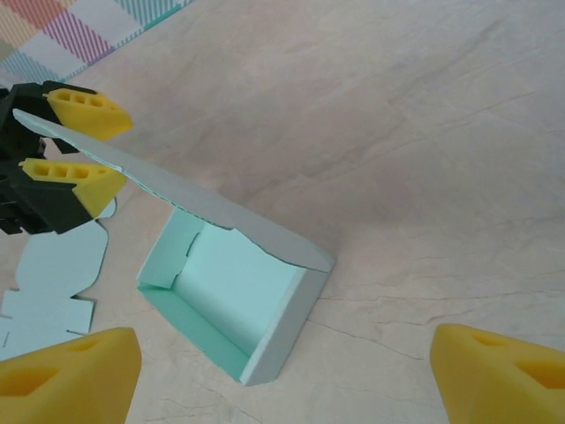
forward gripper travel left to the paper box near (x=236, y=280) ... 7.0 inches
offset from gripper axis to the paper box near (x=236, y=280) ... 1.5 inches left, 4.5 inches down
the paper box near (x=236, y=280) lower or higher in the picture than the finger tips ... higher
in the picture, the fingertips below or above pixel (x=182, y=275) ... below
